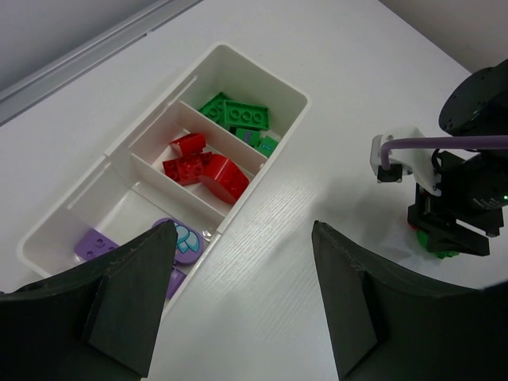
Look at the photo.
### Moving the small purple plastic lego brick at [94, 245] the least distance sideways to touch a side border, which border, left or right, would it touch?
left

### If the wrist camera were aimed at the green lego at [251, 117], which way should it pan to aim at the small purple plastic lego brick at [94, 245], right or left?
left

